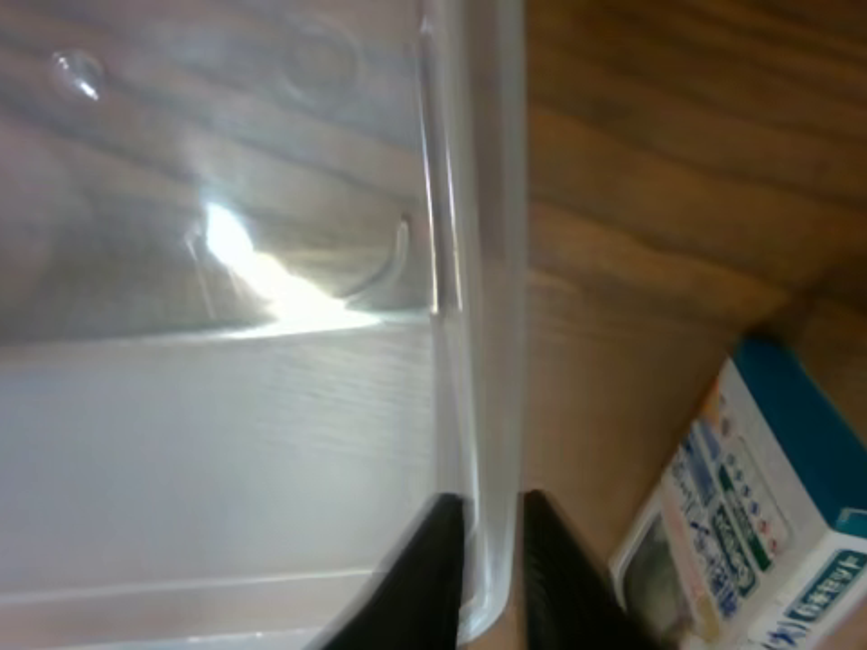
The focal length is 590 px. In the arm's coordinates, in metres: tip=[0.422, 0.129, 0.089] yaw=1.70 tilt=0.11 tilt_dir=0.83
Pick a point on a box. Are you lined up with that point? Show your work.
Box: at (779, 524)
Going straight down, the gripper lands at: (460, 277)
Offset right in the picture ≈ 0.081 m
Offset up in the picture ≈ -0.045 m
Picture right, in the arm's axes = (cos(yaw), sin(yaw)) = (cos(1.70), sin(1.70)) = (-0.129, 0.992)
Picture up, in the arm's axes = (-sin(yaw), cos(yaw)) = (-0.992, -0.129)
Move = offset right * picture right + offset up * picture up = 0.081 * (-0.129, 0.992) + (-0.045) * (-0.992, -0.129) = (0.034, 0.086) m
Target = tip + move = (0.422, 0.129) + (0.034, 0.086) = (0.456, 0.215) m
Distance to move = sqrt(0.034^2 + 0.086^2) = 0.092 m
Lined up (within 0.02 m)? 0.092 >= 0.02, so no
